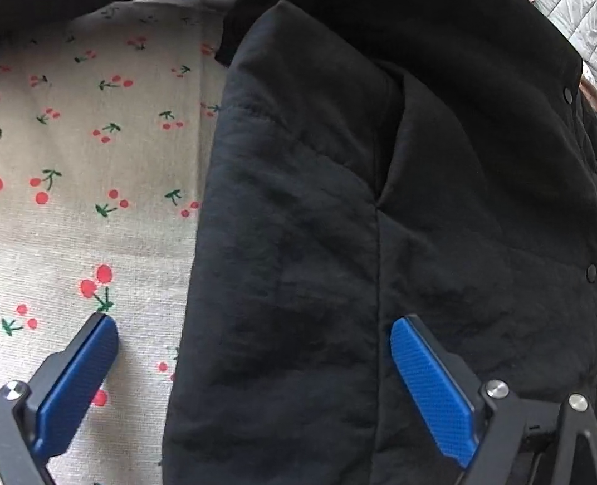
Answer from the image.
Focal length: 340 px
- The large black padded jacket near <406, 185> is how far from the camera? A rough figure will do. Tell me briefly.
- 13cm or so.
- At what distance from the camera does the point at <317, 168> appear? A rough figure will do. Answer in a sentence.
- The camera is 11cm from the point at <317, 168>.
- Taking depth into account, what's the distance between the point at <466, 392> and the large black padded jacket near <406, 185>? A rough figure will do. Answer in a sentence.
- I'd say 9cm.
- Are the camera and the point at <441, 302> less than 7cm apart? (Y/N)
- N.
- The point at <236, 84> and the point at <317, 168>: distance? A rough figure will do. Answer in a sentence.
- I get 4cm.
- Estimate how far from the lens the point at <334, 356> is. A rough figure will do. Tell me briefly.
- About 10cm.
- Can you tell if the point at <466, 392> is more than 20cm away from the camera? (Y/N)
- N.
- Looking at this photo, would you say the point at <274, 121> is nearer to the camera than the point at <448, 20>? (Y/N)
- Y.
